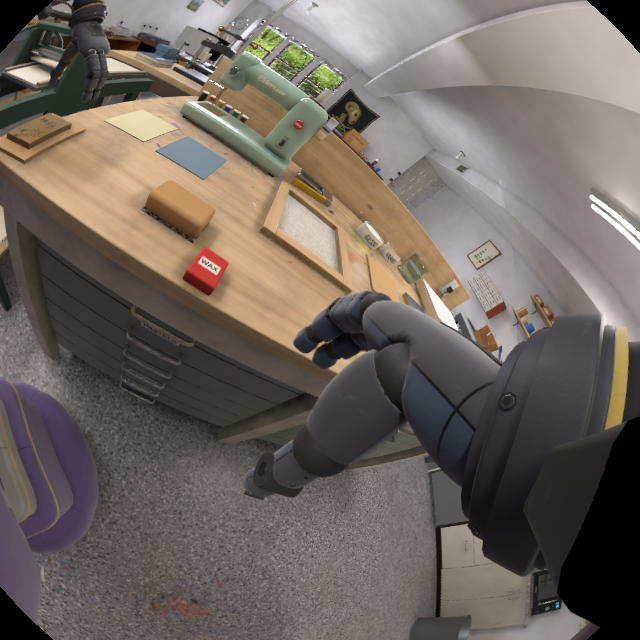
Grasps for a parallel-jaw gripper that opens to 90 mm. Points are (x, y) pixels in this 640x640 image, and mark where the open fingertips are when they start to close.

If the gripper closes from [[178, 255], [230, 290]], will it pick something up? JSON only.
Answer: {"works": true}

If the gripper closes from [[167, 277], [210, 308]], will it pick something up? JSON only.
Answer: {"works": false, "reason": "misses"}

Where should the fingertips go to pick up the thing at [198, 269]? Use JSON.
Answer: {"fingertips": [[185, 260], [224, 286]]}

